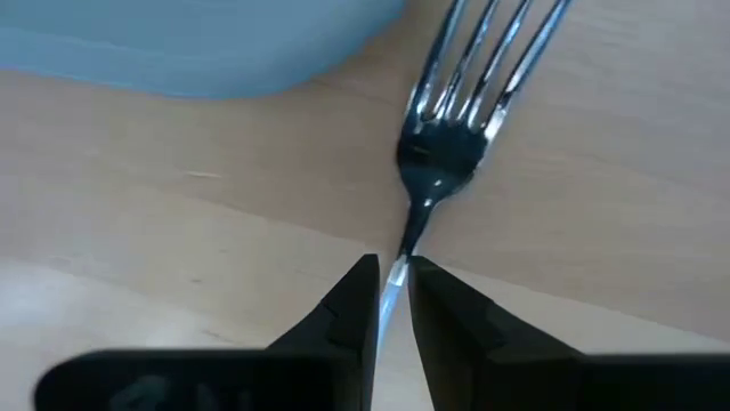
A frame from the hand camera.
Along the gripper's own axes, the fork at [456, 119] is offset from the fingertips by 14 mm to the right, 43 mm up and 4 mm forward.
